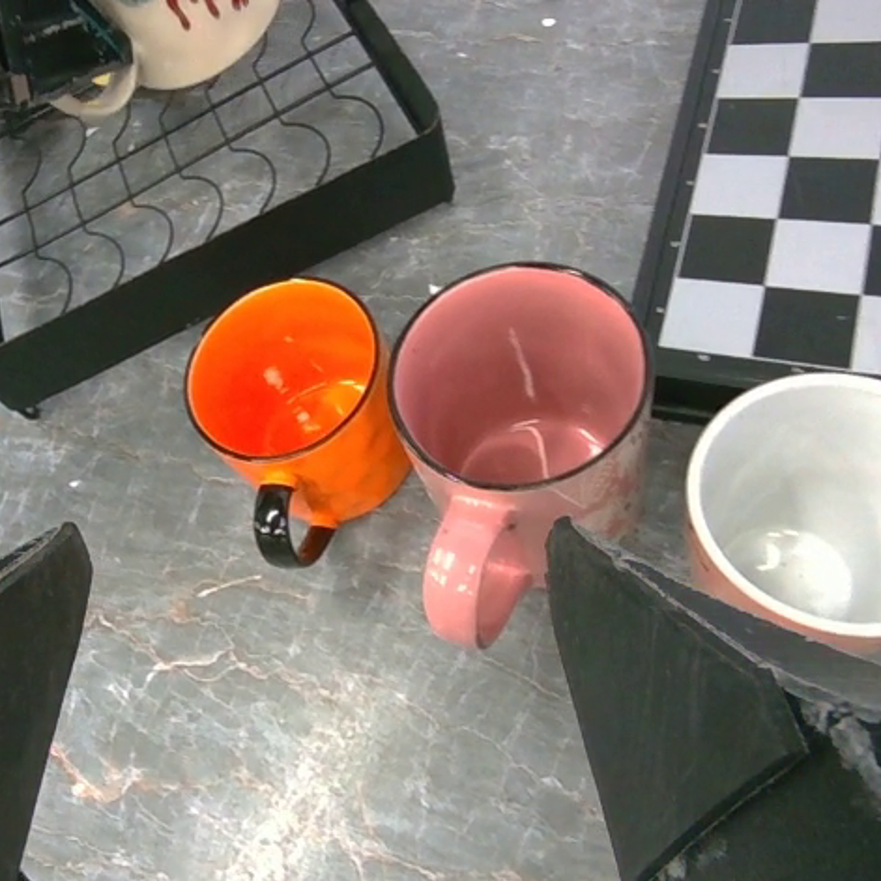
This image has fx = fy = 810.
Suppose the picture is mirrored top-to-bottom. Is the pink mug located at (522, 350) then to the left or right of the white cup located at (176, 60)?
right
To reach the white cup from the image centre, should the gripper move away from or towards the image's left edge?
towards
If you had to point to where the black-and-white checkerboard located at (870, 247) isn't, would you point right or left of centre?
left
On which side should I place a label so it sits over the glossy orange mug located at (285, 378), left or right?
left
If you average the pixel positions of the glossy orange mug located at (285, 378) and the pink mug located at (522, 350), is the result to the right or left of the pink mug located at (522, 350)?
left
